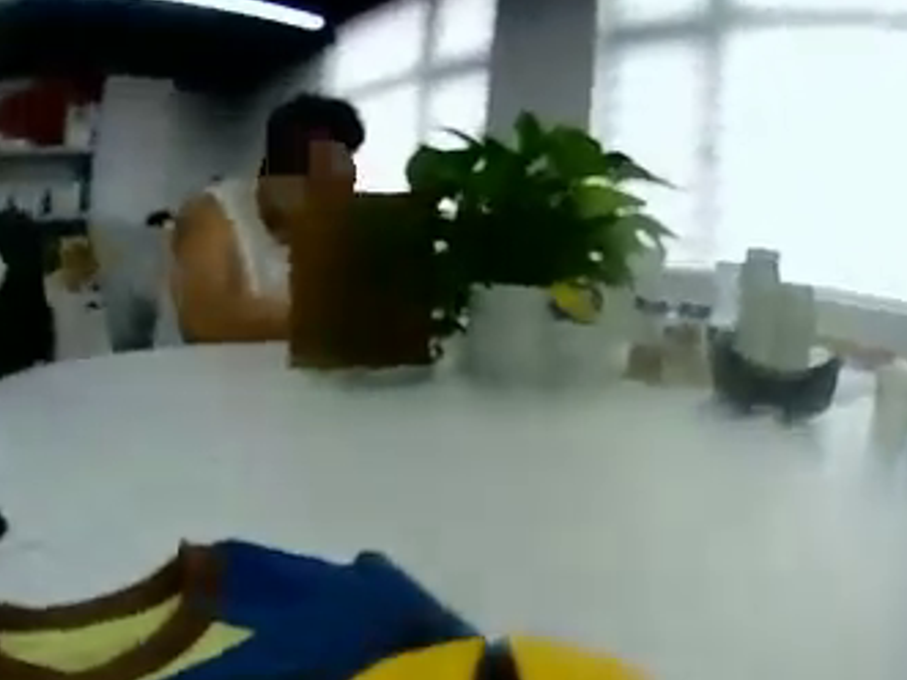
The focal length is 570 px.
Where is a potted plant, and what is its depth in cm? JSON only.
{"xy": [543, 231], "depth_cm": 69.7}
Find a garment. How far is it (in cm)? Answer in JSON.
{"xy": [239, 196], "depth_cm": 106.5}
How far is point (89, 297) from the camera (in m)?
2.029
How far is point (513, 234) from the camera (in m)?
0.703
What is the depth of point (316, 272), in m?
0.756
